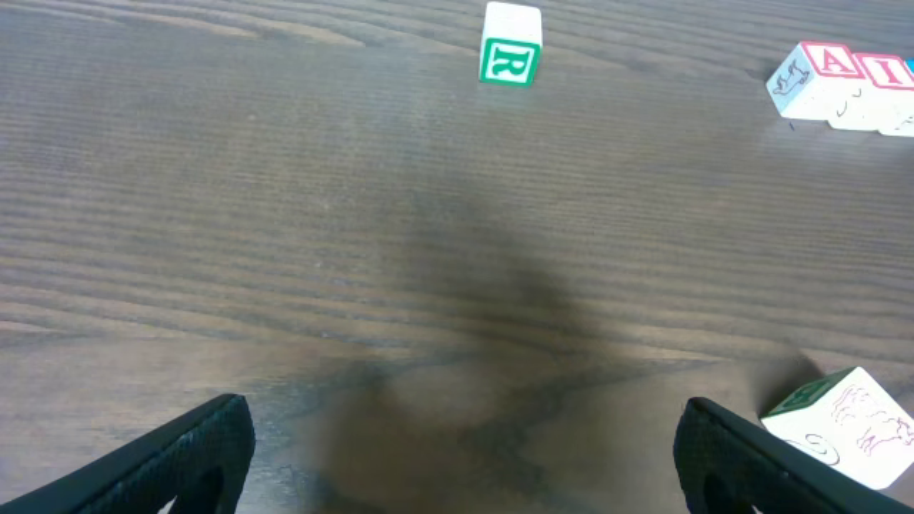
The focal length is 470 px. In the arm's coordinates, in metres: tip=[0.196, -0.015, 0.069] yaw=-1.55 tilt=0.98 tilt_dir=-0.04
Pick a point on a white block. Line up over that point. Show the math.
White block: pixel (846, 420)
Where the gripper would land: (434, 464)
Offset right in the image: about 0.140 m
Offset up in the image: about 0.013 m
Image right, in the arm's axes = (cos(yaw), sin(yaw)) = (cos(-1.55), sin(-1.55)) = (0.021, -1.000)
Image up, in the arm's axes = (-sin(yaw), cos(yaw)) = (1.000, 0.021)
Move = offset right * image right + offset up * image up = 0.140 * (0.021, -1.000) + 0.013 * (1.000, 0.021) = (0.016, -0.140) m
New position = tip + move = (0.196, -0.015) + (0.016, -0.140) = (0.212, -0.155) m
Length of the move = sqrt(0.016^2 + (-0.140)^2) = 0.141 m
Lined up before the move (within 0.02 m)? 0.141 >= 0.02, so no
